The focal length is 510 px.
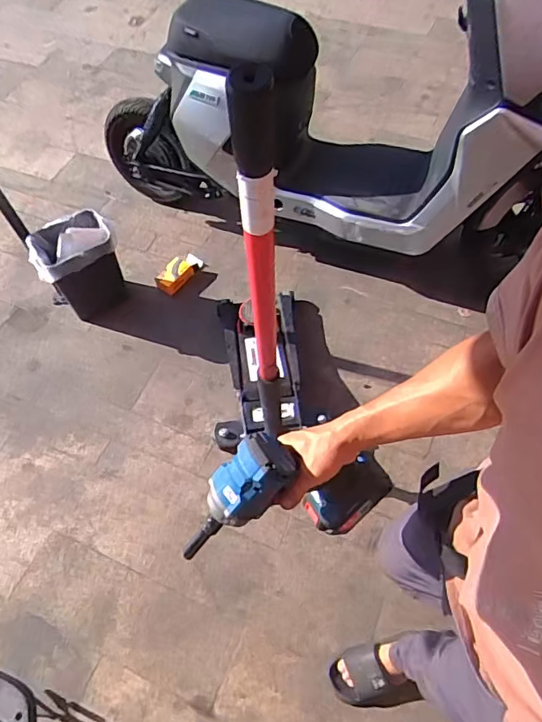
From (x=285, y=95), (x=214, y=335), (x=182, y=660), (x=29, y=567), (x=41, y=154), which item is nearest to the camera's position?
(x=182, y=660)

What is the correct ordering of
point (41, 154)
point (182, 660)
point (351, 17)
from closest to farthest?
point (182, 660) → point (41, 154) → point (351, 17)

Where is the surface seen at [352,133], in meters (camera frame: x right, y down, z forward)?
(0.342, -0.952, 2.167)

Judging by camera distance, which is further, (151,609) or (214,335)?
(214,335)

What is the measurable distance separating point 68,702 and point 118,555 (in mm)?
328

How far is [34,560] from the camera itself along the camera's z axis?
1.33 meters

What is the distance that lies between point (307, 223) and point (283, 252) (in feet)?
0.63

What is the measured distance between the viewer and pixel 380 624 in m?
1.22

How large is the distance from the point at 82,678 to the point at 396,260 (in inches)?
55.09

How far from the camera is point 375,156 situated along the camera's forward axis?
1708 millimetres

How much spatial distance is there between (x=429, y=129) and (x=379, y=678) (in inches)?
74.08

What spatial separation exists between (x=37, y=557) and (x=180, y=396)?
0.57m

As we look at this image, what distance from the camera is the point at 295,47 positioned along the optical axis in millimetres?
1398

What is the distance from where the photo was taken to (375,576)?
127.4 cm

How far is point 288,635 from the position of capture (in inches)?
48.02

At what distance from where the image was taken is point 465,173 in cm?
129.0

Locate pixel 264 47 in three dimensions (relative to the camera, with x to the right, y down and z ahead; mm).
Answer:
(-17, -837, 1379)

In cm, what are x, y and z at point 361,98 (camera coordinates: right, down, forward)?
(38.0, -110.4, 217.7)

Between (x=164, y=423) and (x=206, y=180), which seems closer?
(x=164, y=423)

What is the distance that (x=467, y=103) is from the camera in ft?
4.08

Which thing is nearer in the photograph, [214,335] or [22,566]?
[22,566]

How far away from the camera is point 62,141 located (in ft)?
7.11

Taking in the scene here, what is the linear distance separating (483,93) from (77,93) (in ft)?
6.15
